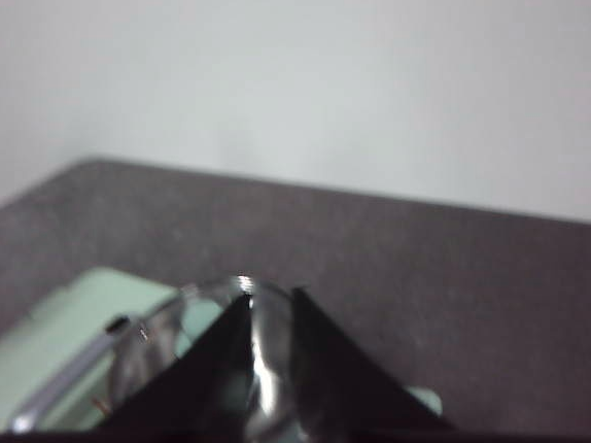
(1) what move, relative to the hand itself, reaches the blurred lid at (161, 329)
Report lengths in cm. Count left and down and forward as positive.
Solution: [9.3, 17.9, 22.4]
